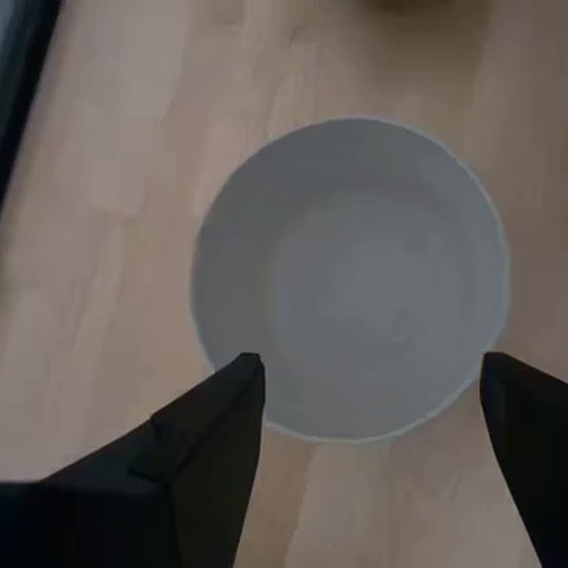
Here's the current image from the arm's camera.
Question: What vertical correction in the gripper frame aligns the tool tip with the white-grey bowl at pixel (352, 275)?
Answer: Down 47 mm

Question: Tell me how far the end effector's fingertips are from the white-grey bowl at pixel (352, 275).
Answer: Roughly 214 mm

